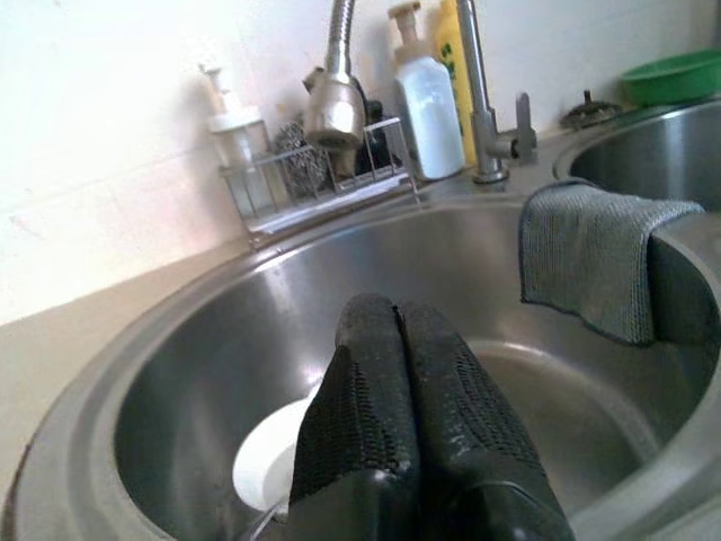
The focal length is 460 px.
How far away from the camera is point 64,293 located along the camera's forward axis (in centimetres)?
49.4

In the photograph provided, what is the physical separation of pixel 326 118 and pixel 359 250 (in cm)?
21.7

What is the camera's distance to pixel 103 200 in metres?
0.479

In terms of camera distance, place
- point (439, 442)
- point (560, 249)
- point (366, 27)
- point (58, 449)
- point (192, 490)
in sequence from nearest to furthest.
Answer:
1. point (439, 442)
2. point (58, 449)
3. point (192, 490)
4. point (560, 249)
5. point (366, 27)

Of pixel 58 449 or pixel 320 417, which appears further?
pixel 58 449

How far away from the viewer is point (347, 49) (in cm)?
28.6

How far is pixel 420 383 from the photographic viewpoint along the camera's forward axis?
66 mm

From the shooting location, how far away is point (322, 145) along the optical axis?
0.290m

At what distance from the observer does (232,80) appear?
483mm

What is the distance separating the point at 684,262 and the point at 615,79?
0.490 meters

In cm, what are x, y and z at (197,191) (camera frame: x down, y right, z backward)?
(-8.6, -18.4, -50.5)

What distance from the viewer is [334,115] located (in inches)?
10.67

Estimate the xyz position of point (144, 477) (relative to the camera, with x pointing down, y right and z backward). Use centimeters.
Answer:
(11.5, -12.0, -24.9)

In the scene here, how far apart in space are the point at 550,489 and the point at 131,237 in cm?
52.6

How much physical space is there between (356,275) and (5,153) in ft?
1.194

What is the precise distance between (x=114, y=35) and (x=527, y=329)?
49.3 centimetres

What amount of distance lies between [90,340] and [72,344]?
1.8 centimetres

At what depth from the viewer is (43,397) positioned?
0.312m

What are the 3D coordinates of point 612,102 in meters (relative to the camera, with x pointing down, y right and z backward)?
(-0.236, 0.353, -0.641)

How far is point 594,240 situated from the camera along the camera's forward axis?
0.339 meters

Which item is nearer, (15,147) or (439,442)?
(439,442)

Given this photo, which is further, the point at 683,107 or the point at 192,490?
the point at 683,107

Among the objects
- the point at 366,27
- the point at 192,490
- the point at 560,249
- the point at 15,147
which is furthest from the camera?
the point at 366,27
